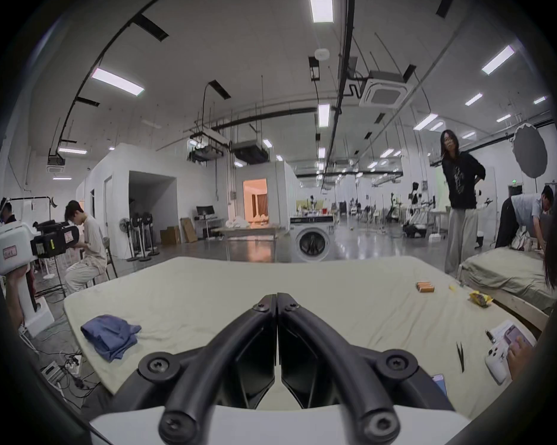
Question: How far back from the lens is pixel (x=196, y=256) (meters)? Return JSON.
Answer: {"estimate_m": 3.69}

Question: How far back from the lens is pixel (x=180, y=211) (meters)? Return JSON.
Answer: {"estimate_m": 5.34}

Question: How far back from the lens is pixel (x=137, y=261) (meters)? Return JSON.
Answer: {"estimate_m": 3.07}

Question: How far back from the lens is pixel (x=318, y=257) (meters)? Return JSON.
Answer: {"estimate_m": 2.21}

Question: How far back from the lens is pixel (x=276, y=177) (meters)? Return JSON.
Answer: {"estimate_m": 7.26}

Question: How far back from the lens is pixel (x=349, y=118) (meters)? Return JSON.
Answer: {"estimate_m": 6.82}

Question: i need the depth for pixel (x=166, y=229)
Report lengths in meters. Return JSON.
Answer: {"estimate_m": 5.11}

